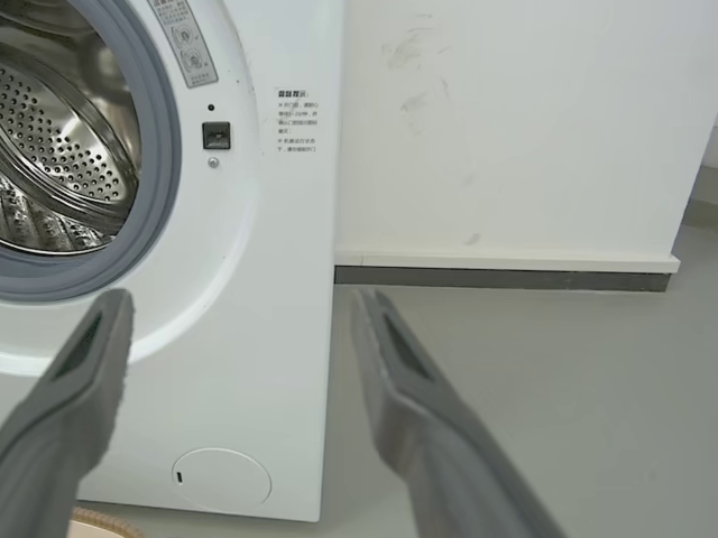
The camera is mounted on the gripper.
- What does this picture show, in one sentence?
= It shows a gripper's two grey fingers in front of a white front-loading washing machine on a grey floor.
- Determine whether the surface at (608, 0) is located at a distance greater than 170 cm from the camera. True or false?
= false
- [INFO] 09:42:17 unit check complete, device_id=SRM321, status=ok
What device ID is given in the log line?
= SRM321
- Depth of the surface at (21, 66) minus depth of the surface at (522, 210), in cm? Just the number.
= -39.6
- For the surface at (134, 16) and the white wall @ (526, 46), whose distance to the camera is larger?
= white wall @ (526, 46)
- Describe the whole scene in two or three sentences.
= A white front-loading washing machine with its drum showing stands on the left, next to a white panel with some smudges on it. The floor is plain grey, and the edge of a round, light-coloured object shows at the bottom left. Two grey gripper fingers reach in from the bottom of the view.
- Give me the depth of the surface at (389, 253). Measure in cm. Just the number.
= 115.2
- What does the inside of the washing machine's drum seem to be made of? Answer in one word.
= Metal
